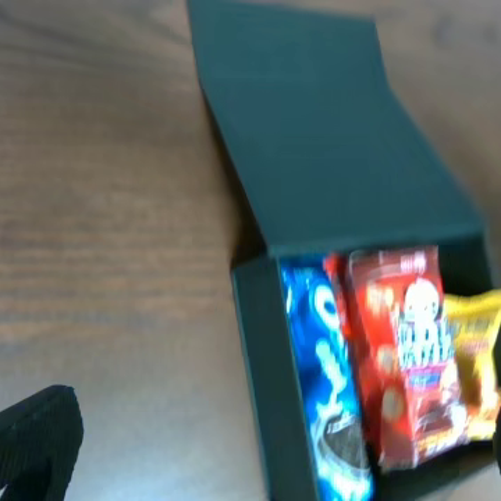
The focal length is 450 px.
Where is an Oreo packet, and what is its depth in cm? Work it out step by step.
Location: (311, 304)
Edges: (301, 384), (351, 375)
Size in the image = √((351 - 301)² + (384 - 375)²) = 51 px
Physical size ≈ 3.2 cm
Distance = focal length · physical size / size in the image = 450 · 3.2 / 51 = 28.2 cm
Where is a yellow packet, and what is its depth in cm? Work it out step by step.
Location: (473, 312)
Edges: (475, 297), (475, 440)
Size in the image = 440 - 297 = 143 px
Physical size ≈ 10.7 cm
Distance = focal length · physical size / size in the image = 450 · 10.7 / 143 = 33.7 cm
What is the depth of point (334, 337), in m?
0.290
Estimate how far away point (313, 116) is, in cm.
39.3
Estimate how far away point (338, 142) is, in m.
0.381
